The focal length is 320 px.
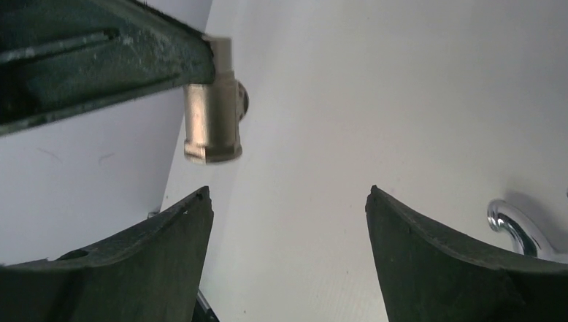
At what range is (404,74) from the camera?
262 mm

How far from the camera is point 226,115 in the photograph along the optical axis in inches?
5.04

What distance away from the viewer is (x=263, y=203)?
0.395m

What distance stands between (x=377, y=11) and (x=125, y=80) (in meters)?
0.260

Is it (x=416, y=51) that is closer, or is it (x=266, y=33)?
(x=416, y=51)

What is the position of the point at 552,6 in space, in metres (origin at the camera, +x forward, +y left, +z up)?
(0.187, -0.166, 0.095)

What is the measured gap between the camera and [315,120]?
1.125ft

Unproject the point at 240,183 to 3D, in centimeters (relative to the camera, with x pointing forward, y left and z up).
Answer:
(44.7, 6.1, -3.2)

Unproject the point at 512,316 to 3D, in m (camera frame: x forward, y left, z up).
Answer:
(0.055, -0.041, -0.028)

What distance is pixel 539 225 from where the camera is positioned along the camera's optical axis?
0.579 feet

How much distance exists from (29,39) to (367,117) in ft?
0.793

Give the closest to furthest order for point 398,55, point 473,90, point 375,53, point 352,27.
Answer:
point 473,90 < point 398,55 < point 375,53 < point 352,27

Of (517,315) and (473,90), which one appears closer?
(517,315)

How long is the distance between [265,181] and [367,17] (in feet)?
0.719

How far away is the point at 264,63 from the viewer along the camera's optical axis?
0.446m

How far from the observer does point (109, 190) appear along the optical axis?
69.2 centimetres

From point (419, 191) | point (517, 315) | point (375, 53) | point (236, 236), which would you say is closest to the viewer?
point (517, 315)

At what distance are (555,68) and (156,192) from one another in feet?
2.447

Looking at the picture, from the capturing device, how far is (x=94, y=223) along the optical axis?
0.691 metres

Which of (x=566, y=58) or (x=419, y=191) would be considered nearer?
(x=566, y=58)

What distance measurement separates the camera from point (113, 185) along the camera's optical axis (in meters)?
0.694

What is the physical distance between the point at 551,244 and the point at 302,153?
0.229 m

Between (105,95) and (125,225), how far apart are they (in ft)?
2.310
